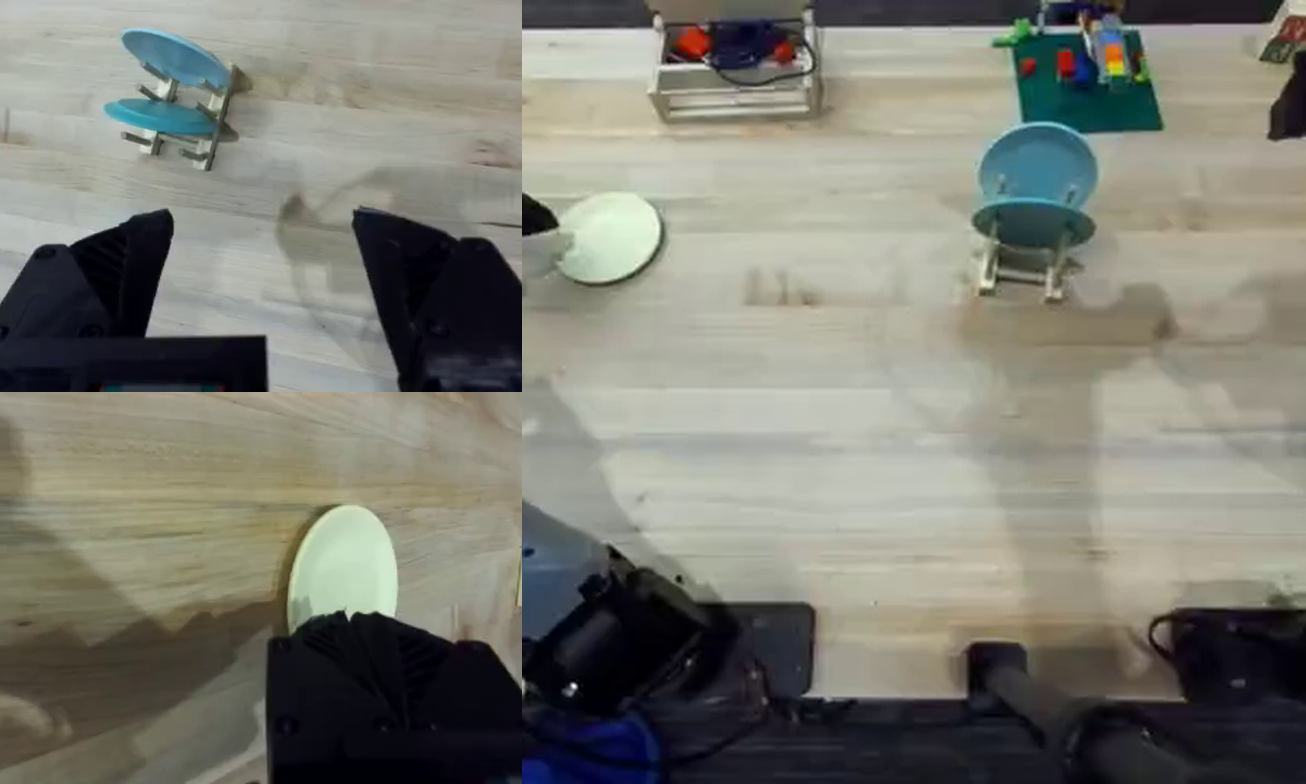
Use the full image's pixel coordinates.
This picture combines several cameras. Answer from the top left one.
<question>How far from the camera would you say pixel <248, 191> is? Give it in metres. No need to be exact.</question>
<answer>approximately 0.46 metres</answer>
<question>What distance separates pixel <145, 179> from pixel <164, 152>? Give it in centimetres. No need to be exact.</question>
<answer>approximately 4 centimetres</answer>
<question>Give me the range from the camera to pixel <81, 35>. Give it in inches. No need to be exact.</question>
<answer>approximately 20 inches</answer>
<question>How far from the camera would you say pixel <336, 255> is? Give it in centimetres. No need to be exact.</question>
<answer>approximately 44 centimetres</answer>
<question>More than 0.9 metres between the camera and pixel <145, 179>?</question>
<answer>no</answer>
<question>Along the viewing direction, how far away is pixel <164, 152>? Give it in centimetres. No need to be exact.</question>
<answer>approximately 48 centimetres</answer>
